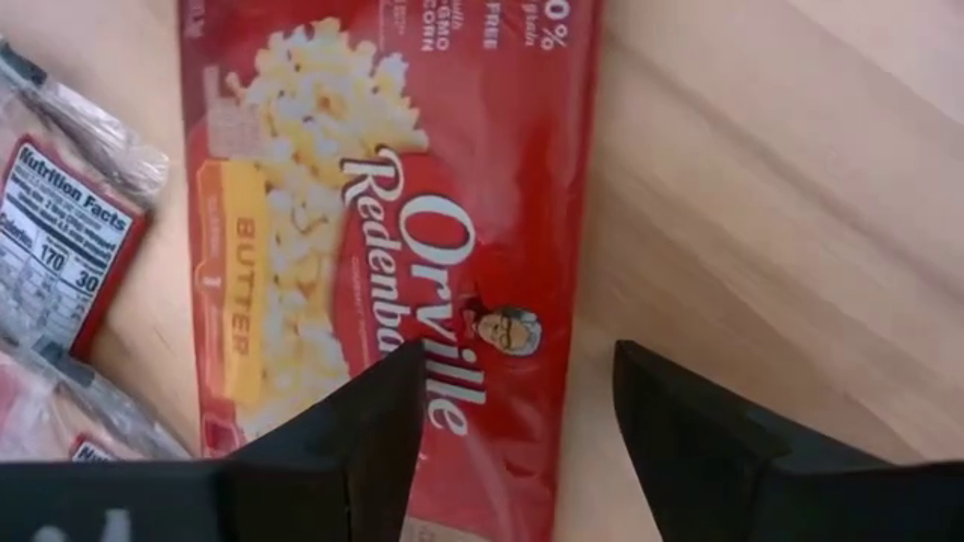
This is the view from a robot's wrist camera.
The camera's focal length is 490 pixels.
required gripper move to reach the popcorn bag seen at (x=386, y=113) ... 3 cm to the left / 5 cm up / 1 cm forward
